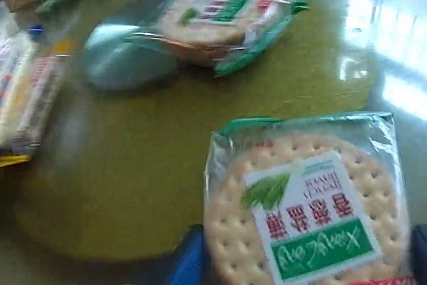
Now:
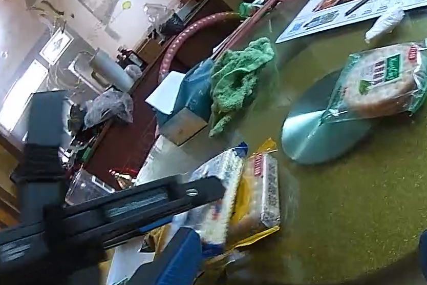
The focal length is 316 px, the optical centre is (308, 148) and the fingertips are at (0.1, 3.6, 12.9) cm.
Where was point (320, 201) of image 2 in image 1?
[92, 139]
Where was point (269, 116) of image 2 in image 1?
[98, 11]
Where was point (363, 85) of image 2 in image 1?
[187, 14]
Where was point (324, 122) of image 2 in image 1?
[130, 41]
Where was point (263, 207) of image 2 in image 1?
[21, 125]
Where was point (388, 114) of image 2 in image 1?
[197, 62]
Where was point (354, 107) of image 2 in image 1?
[165, 36]
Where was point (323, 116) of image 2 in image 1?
[132, 33]
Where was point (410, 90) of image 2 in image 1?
[233, 44]
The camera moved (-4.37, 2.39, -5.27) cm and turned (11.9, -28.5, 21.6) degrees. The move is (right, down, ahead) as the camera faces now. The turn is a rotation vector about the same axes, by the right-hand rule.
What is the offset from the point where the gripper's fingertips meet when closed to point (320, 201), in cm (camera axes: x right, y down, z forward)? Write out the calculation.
Same point in image 1: (92, 139)
Lens distortion: too large to triangulate
Depth by eye ~ 24.7 cm
Right of the camera = (x - centre x) * depth / focal length = (320 - 308) * 24.7 / 316 = 0.9 cm
Down from the camera = (y - centre y) * depth / focal length = (201 - 148) * 24.7 / 316 = 4.1 cm
From the fingertips = (right, down, depth) - fingertips = (0.9, 4.1, 24.7) - (0.1, 3.6, 12.9) = (0.8, 0.5, 11.8) cm
Between the fingers? no
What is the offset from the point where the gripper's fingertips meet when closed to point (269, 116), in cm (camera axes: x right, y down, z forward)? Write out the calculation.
Same point in image 1: (98, 11)
Lens distortion: too large to triangulate
Depth by eye ~ 37.0 cm
Right of the camera = (x - centre x) * depth / focal length = (269 - 308) * 37.0 / 316 = -4.6 cm
Down from the camera = (y - centre y) * depth / focal length = (116 - 148) * 37.0 / 316 = -3.7 cm
From the fingertips = (right, down, depth) - fingertips = (-4.6, -3.7, 37.0) - (0.1, 3.6, 12.9) = (-4.7, -7.3, 24.1) cm
Between the fingers? no
